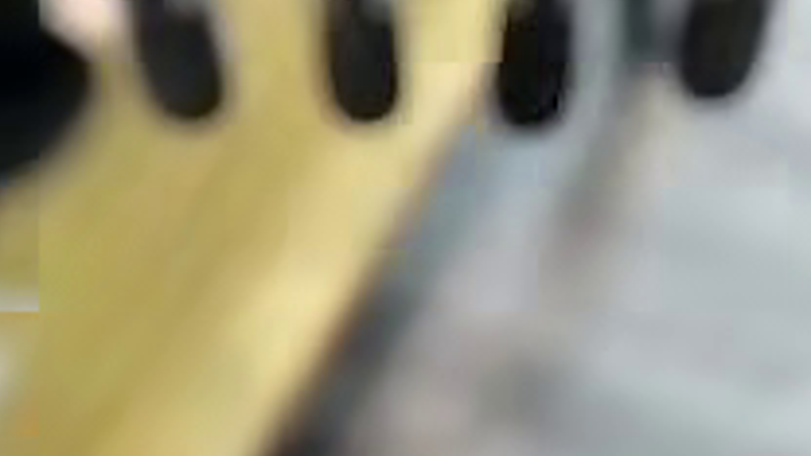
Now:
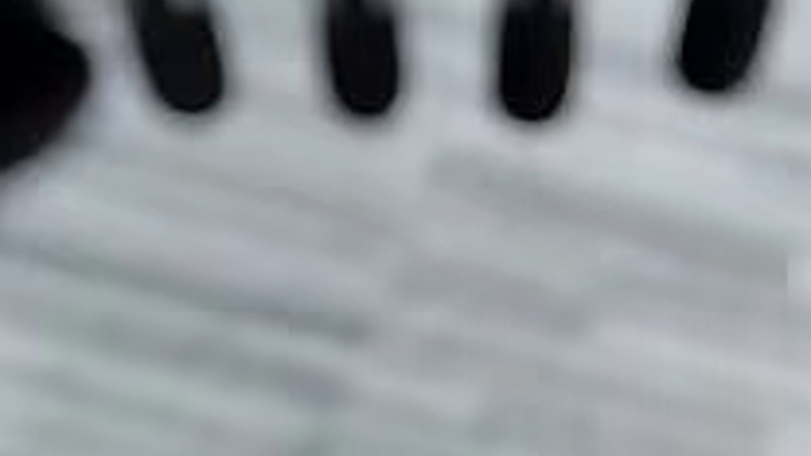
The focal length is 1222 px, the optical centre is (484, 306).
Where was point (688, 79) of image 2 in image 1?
on the gripper
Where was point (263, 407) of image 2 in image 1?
out of view
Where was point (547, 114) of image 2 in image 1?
on the gripper
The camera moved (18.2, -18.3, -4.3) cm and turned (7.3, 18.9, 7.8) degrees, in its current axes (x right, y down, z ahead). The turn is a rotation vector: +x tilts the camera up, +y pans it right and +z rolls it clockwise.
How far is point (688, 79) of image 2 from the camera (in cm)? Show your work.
Match in image 1: it moves with the camera, so can't triangulate
Depth ≈ 16.5 cm
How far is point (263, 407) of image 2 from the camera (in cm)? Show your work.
Match in image 1: out of view, so can't triangulate
Depth ≈ 63.8 cm
